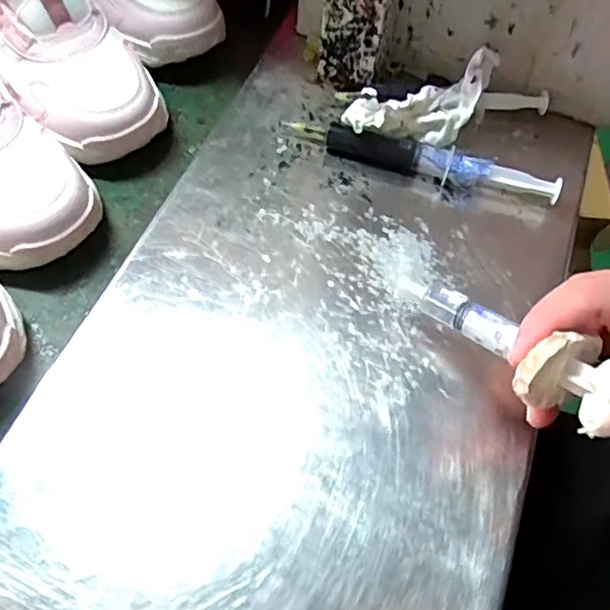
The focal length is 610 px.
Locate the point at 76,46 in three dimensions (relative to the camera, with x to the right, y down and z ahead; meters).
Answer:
(-0.148, -0.167, 0.396)

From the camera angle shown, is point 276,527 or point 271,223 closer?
point 276,527

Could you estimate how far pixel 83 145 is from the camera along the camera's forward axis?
15.59 inches

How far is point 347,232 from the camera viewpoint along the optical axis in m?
0.362

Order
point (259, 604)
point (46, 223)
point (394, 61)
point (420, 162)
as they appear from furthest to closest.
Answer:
point (394, 61), point (420, 162), point (46, 223), point (259, 604)

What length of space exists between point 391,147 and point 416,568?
9.55 inches

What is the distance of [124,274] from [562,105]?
0.315 meters

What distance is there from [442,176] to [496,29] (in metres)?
0.107

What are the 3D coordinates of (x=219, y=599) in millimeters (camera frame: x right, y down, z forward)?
(-36, 124, 258)

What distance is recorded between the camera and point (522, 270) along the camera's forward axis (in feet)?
1.176

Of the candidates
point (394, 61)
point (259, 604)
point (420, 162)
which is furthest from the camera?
point (394, 61)

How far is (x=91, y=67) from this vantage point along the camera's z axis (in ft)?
1.301

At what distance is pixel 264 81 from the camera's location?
426 millimetres

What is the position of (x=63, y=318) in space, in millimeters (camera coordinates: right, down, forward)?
(-142, 8, 360)

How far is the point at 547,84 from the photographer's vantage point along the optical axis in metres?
0.416

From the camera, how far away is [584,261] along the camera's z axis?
127.4cm

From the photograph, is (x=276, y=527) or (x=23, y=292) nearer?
(x=276, y=527)

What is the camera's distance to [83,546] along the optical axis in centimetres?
26.5

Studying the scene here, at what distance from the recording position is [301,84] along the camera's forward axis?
0.428 m

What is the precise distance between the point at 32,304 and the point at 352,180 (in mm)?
208

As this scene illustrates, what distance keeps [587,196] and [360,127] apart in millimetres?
976

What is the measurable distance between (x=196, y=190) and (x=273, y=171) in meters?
0.050

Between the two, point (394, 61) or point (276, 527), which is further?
point (394, 61)
